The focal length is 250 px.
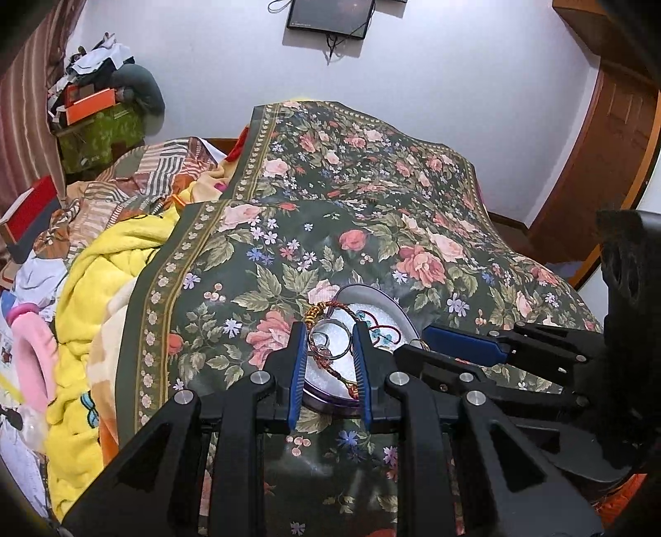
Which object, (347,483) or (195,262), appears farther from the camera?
(195,262)

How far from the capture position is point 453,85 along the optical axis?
1112 mm

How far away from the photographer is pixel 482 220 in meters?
0.67

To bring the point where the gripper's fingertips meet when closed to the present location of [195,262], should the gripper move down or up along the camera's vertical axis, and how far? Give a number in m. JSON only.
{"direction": "up", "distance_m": 0.038}

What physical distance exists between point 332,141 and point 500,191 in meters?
1.77

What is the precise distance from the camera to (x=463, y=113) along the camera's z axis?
1244 mm

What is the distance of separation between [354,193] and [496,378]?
38.6cm

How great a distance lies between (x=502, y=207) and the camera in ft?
5.94

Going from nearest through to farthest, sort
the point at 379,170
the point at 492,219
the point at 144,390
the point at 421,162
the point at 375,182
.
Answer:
the point at 144,390 → the point at 375,182 → the point at 379,170 → the point at 421,162 → the point at 492,219

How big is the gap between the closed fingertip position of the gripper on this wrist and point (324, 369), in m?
0.04

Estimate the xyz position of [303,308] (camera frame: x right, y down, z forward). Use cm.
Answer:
(-2.4, 3.6, 21.4)

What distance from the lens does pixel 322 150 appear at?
22.36 inches

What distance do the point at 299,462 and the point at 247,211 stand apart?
25.0cm

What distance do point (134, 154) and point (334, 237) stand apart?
95.7 centimetres

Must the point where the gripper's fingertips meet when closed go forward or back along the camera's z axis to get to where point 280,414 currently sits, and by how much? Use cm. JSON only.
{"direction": "back", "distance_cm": 6.5}

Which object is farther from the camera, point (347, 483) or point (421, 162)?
point (421, 162)

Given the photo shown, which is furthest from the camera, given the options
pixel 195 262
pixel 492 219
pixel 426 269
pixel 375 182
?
pixel 492 219

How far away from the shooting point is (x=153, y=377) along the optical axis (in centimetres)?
15.6

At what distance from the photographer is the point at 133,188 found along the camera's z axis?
595 millimetres

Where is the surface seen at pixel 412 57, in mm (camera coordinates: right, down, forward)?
(451, -1166, 1003)

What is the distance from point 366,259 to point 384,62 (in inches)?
54.36

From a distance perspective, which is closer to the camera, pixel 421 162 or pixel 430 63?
pixel 421 162

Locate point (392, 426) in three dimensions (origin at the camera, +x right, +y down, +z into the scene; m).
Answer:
(0.019, 0.049, 0.065)

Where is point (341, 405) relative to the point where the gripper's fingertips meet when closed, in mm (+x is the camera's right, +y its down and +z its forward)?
(6, 51, 10)

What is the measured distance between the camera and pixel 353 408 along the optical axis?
0.14 meters

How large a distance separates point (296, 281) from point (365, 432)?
14.4cm

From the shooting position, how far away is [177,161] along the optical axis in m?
0.71
